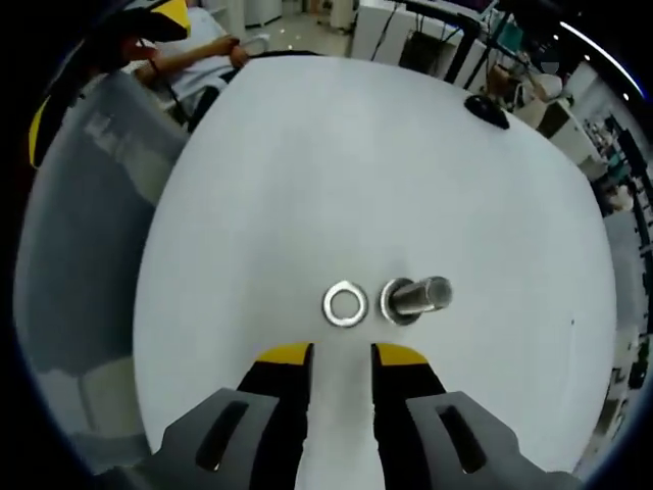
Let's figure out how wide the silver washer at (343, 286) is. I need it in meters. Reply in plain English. The silver washer at (343, 286) is roughly 0.034 m across.
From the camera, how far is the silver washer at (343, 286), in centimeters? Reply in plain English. The silver washer at (343, 286) is at a depth of 16.3 cm.
